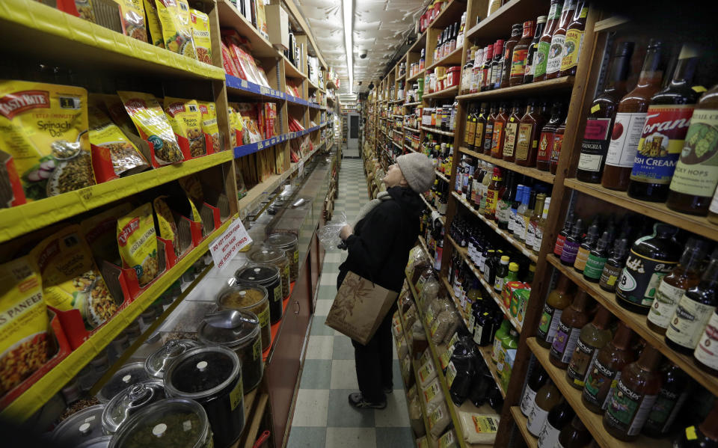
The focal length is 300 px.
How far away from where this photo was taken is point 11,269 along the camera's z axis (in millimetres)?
617

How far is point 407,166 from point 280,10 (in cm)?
148

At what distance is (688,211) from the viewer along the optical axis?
711 mm

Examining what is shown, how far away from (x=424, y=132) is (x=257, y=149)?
7.59 feet

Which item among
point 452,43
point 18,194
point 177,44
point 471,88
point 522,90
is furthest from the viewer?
point 452,43

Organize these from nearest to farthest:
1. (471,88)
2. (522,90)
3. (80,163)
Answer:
(80,163) → (522,90) → (471,88)

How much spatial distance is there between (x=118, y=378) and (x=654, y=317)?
1.70m

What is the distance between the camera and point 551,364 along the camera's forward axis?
1.17 m

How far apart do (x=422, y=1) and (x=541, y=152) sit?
3.16 m

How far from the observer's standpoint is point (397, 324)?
3098mm

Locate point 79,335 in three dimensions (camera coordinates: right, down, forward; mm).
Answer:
(-653, 260, 706)

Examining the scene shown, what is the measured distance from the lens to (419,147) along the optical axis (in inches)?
144

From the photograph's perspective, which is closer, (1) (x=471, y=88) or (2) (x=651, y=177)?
(2) (x=651, y=177)

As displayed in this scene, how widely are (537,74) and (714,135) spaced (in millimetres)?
794

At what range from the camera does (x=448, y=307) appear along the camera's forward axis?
7.36ft

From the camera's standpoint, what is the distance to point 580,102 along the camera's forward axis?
1.04 m

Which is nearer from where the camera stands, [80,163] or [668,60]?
[80,163]

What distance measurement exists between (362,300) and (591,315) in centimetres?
119

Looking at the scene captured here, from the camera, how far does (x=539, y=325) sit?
127 cm

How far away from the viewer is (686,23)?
78 cm

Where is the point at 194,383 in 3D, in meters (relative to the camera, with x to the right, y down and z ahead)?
(-0.54, 0.52, 0.99)

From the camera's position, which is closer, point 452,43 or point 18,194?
point 18,194

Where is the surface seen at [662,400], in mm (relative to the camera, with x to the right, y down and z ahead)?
(847, 493, 844)
